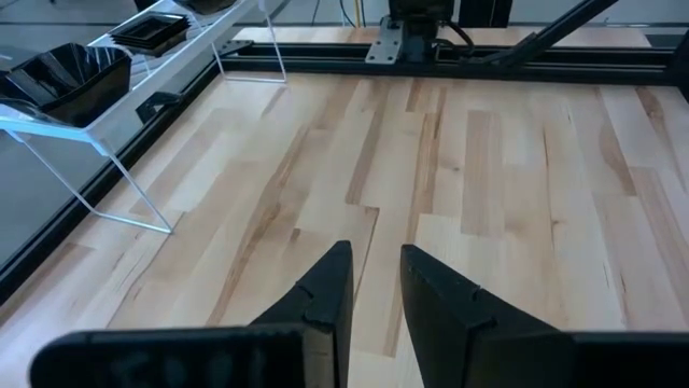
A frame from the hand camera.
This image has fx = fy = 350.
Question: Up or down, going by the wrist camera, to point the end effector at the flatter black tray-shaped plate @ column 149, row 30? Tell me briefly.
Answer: Up, toward the flatter black tray-shaped plate @ column 149, row 30.

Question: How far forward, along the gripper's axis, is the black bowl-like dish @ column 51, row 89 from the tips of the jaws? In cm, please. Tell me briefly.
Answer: 22.8 cm along the approach axis.

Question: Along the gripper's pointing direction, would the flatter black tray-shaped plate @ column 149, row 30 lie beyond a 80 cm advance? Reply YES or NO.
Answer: NO.

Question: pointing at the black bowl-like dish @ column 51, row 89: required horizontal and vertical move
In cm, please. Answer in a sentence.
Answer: Shift 27.9 cm left and 4.0 cm up.

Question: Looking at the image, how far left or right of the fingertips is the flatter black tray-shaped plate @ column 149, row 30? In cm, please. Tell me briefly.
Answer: Probably 23.9 cm left.

